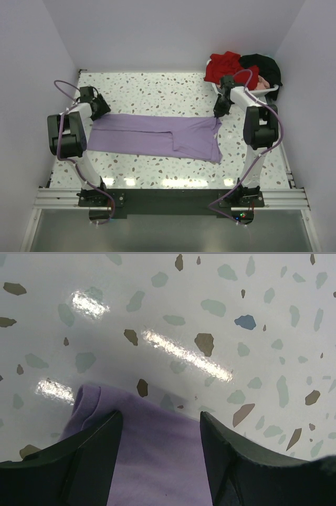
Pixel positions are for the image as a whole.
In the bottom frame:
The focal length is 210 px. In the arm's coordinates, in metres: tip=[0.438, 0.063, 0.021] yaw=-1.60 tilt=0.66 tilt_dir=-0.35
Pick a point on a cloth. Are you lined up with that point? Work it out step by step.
Cloth: pixel (153, 464)
Spot straight below the gripper: (157, 410)
Gap right in the picture ≈ -0.004 m
Gap up in the picture ≈ -0.047 m
Picture right, in the arm's axes = (cos(yaw), sin(yaw)) = (cos(-1.60), sin(-1.60)) = (-0.029, -1.000)
Picture up, in the arm's axes = (-sin(yaw), cos(yaw)) = (1.000, -0.029)
Move = gap right · picture right + gap up · picture up = -0.004 · (-0.029, -1.000) + (-0.047) · (1.000, -0.029) = (-0.047, 0.005) m
New position = tip + move = (0.438, 0.063) + (-0.047, 0.005) = (0.391, 0.068) m
Length of the move = √((-0.047)² + 0.005²) = 0.047 m
Lined up (within 0.02 m)? 0.047 ≥ 0.02, so no
